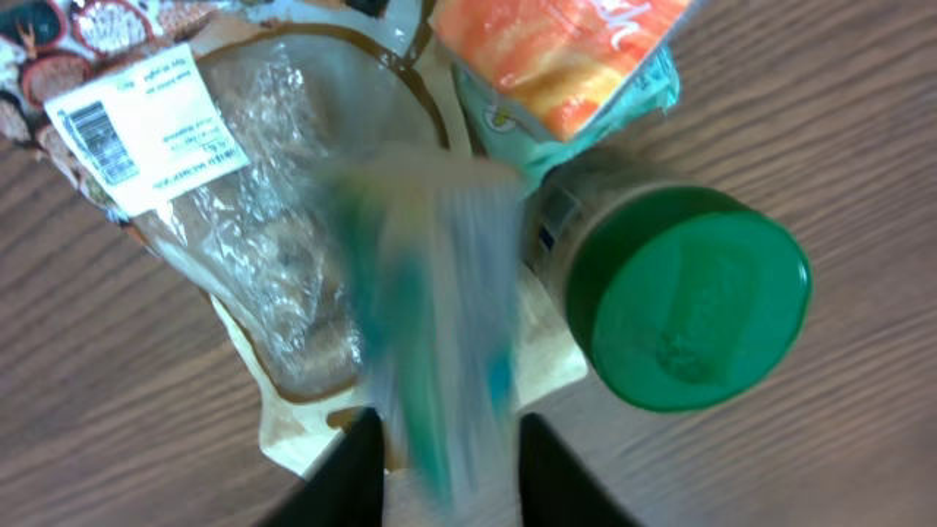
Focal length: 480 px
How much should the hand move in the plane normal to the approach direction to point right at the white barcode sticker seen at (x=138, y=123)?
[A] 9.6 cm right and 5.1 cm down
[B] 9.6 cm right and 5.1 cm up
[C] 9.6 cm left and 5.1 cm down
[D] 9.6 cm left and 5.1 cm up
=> D
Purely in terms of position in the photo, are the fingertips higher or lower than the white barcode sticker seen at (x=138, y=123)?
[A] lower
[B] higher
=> A
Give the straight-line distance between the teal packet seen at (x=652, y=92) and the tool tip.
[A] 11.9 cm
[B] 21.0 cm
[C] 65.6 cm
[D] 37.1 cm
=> A
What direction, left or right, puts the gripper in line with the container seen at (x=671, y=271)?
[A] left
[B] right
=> B
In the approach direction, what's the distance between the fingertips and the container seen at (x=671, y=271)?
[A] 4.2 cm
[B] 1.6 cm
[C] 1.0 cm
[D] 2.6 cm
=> A
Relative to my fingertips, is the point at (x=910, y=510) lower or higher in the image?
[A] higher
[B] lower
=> B
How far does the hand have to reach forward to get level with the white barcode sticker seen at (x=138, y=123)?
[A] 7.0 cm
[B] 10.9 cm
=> A
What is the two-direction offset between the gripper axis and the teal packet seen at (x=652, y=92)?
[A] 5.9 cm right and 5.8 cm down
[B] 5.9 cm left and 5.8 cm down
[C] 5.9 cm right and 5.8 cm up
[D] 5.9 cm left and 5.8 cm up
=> C
